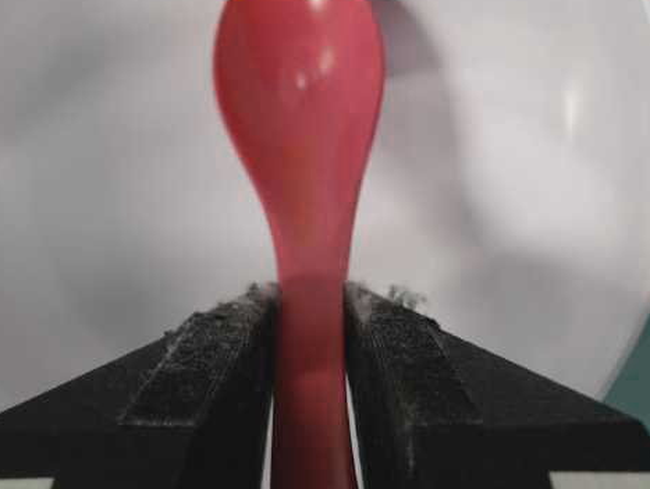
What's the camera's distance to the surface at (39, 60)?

Depth: 7.8 inches.

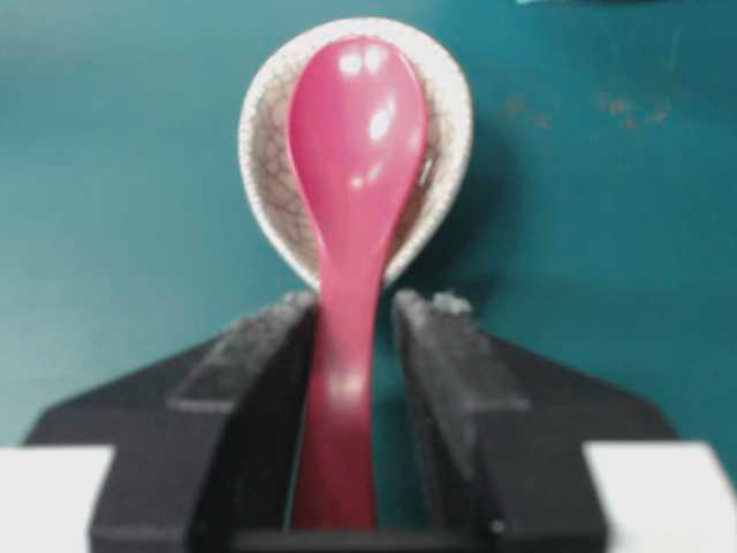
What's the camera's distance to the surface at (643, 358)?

Depth: 7.8 inches.

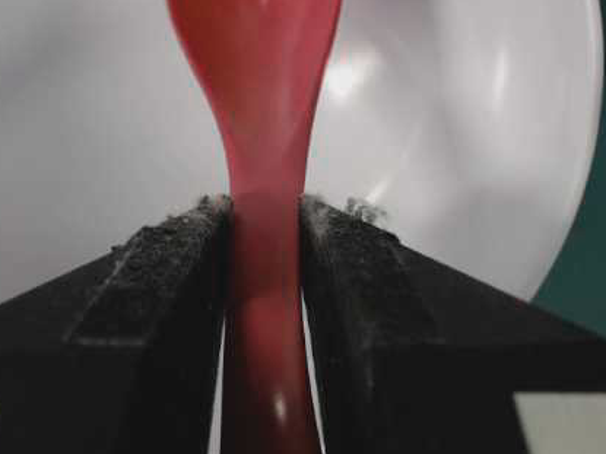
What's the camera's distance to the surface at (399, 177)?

Depth: 9.1 inches.

